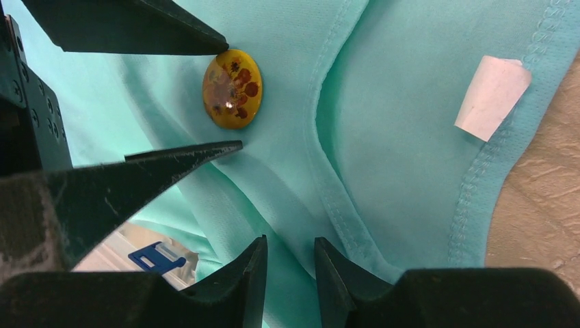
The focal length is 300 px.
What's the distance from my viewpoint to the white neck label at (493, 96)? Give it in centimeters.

Looks like 10.6 centimeters.

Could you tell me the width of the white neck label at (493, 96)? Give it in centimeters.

1.6 centimeters, roughly.

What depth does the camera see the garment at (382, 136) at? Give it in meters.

It's about 0.130 meters away.

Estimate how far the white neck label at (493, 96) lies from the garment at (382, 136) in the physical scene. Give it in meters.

0.043 meters

